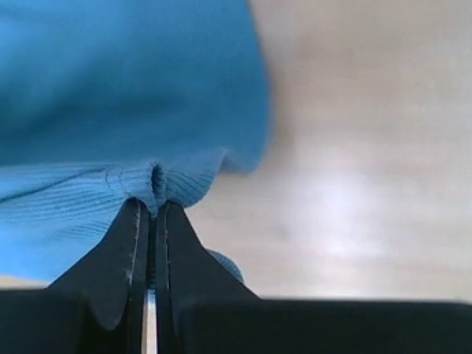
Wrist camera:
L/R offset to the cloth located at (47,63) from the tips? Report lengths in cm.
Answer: left 5.3 centimeters
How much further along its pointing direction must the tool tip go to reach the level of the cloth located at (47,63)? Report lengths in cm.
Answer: about 11.0 centimeters
